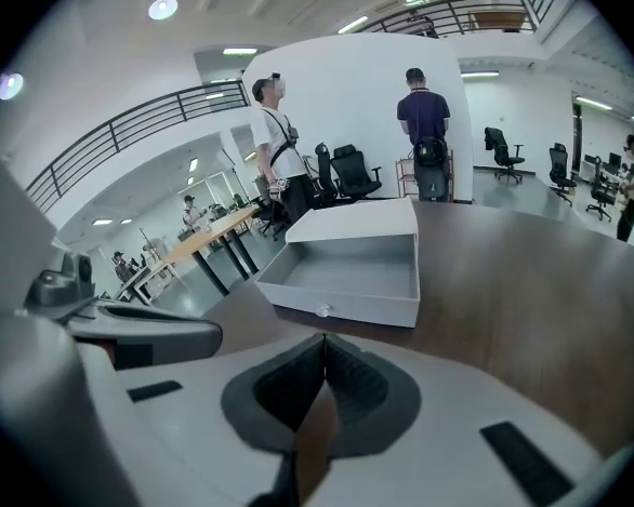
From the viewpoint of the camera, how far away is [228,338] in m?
0.25

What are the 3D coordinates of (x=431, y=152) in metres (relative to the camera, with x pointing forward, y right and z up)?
(1.074, 0.954, 0.861)

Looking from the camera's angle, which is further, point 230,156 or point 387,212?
point 230,156

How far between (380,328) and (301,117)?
130.16 inches

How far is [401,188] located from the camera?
2047mm

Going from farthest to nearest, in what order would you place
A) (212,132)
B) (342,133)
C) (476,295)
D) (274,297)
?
(212,132)
(342,133)
(274,297)
(476,295)

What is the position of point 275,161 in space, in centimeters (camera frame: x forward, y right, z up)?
(110.1, -31.1, 67.6)

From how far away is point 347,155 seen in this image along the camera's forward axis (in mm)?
2248

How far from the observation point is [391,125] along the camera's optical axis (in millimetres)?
1705

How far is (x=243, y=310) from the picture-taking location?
1.002ft

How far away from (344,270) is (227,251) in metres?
1.85

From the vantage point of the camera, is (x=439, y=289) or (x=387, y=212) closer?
(x=439, y=289)

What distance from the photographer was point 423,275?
0.762ft

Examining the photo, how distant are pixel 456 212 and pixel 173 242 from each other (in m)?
5.11

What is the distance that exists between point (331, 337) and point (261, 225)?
3.63 m

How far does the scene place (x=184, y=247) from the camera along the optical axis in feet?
4.23

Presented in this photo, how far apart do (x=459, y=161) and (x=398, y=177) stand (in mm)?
819

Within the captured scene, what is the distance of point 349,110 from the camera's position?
1883 millimetres

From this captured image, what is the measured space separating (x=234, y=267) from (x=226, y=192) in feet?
8.52

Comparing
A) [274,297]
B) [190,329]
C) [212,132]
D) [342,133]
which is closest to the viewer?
[190,329]

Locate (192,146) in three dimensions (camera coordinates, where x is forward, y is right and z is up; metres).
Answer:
(2.715, -2.739, 2.323)

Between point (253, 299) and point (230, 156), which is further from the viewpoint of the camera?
point (230, 156)

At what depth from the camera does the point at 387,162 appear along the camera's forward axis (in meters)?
2.03
